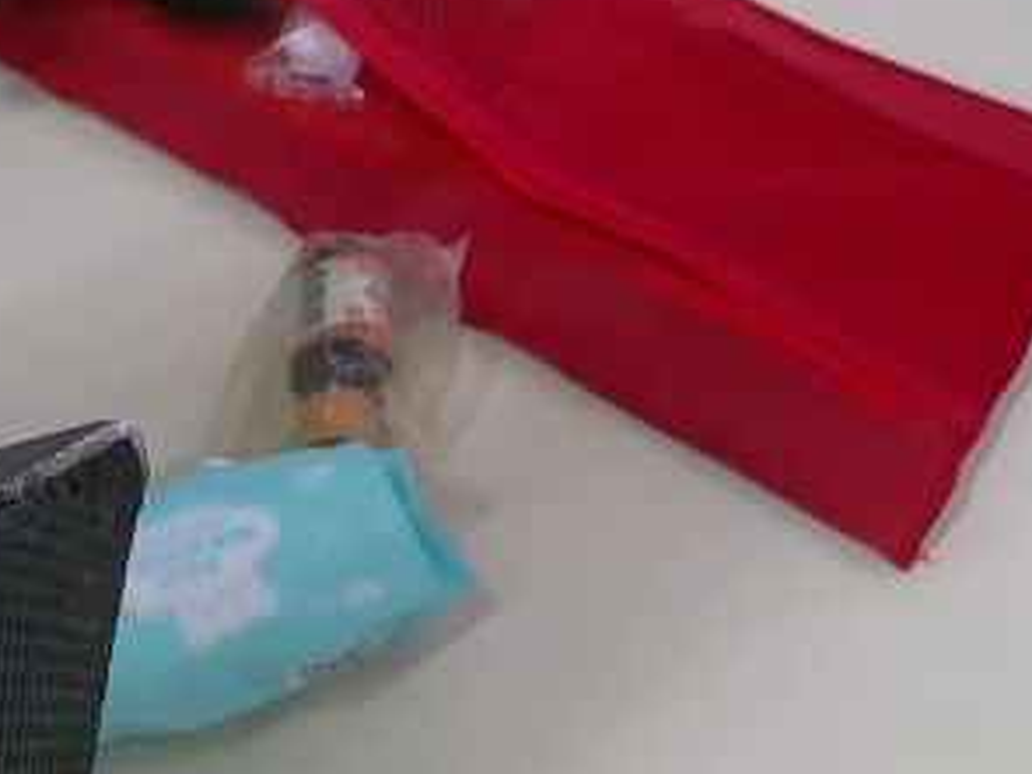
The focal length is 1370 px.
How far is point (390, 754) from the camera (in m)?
0.293
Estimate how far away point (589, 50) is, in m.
0.443
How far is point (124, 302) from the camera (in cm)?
37.4
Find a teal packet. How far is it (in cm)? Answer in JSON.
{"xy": [281, 569], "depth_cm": 29.5}
